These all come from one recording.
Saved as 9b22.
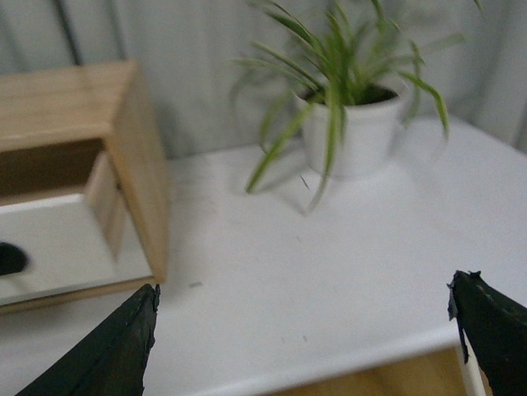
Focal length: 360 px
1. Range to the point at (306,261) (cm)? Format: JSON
{"value_cm": 45.9}
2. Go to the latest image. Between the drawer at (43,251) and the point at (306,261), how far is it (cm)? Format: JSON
{"value_cm": 29.8}
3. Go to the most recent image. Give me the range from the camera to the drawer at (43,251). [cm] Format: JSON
{"value_cm": 26.0}
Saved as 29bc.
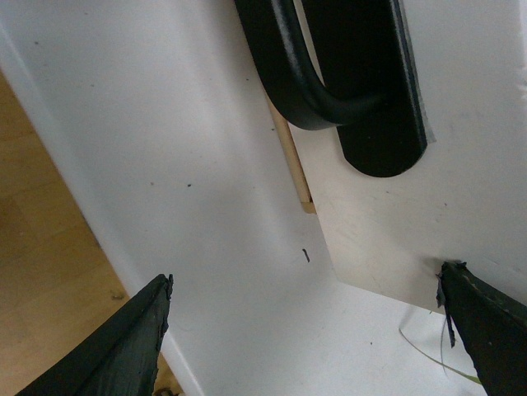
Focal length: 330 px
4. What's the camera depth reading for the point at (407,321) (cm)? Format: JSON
{"value_cm": 41.2}
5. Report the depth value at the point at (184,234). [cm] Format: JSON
{"value_cm": 23.2}
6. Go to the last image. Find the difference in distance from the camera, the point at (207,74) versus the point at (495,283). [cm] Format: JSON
{"value_cm": 14.7}
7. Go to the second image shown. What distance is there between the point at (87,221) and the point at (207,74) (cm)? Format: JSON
{"value_cm": 13.2}
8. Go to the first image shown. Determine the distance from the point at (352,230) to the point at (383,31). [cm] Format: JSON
{"value_cm": 32.6}
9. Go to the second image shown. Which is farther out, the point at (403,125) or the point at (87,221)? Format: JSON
{"value": "point at (87,221)"}
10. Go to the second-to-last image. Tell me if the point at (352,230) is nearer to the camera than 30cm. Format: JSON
{"value": false}
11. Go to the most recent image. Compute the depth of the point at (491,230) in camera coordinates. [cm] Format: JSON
{"value_cm": 9.0}
